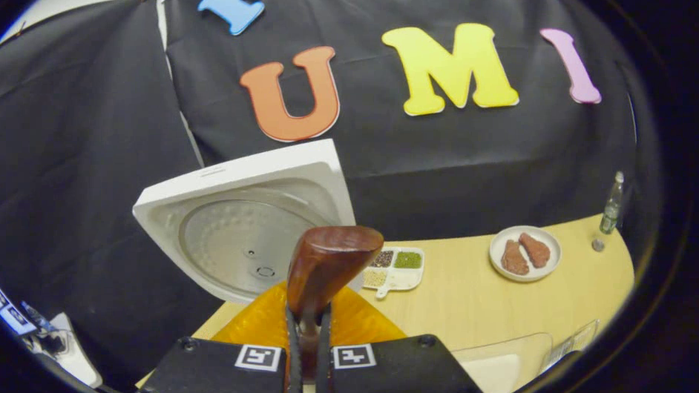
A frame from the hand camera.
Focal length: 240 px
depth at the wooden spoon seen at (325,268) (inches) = 3
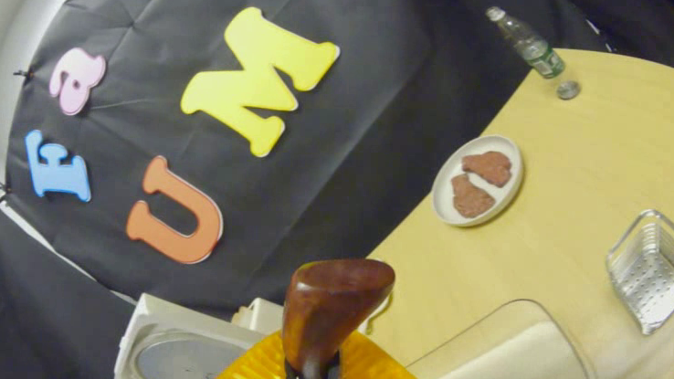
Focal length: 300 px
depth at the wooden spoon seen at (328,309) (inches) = 3
